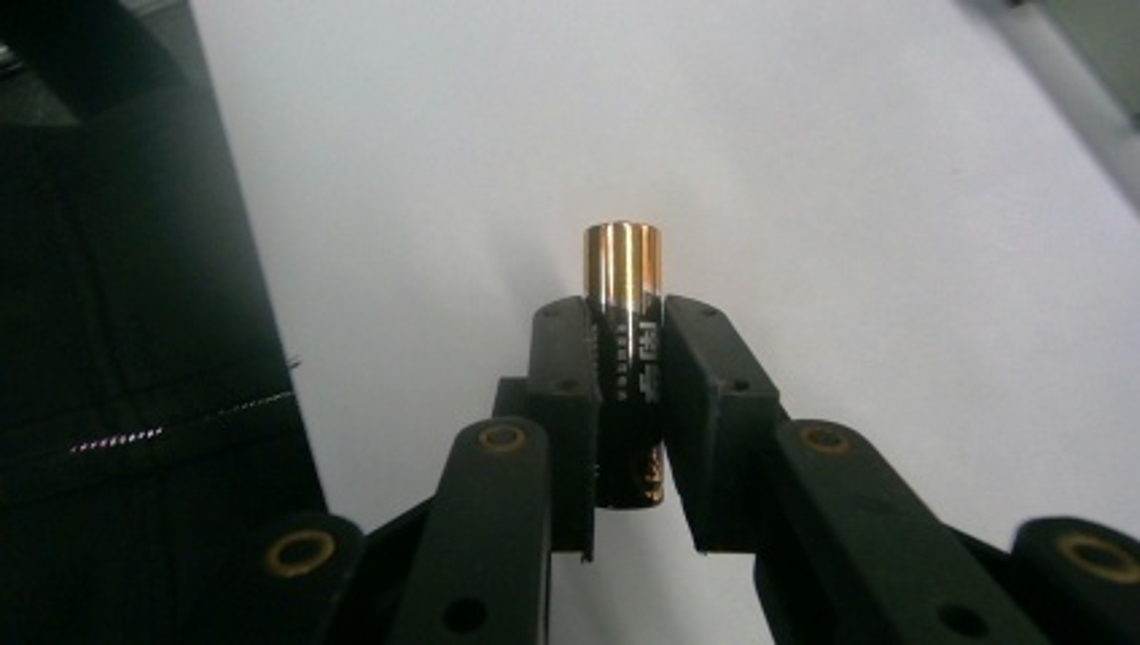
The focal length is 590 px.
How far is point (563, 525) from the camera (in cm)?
7.7
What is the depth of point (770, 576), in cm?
7.1
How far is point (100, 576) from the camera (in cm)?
16.4
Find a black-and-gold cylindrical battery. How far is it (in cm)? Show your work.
Location: (622, 243)
Opposite edges: (621, 221), (634, 506)
Span in the image = sqrt((634 - 621)^2 + (506 - 221)^2) = 285 px
Actual span ≈ 5.1 cm
Distance from the camera = focal length * actual span / span in the image = 590 * 5.1 / 285 = 10.6 cm
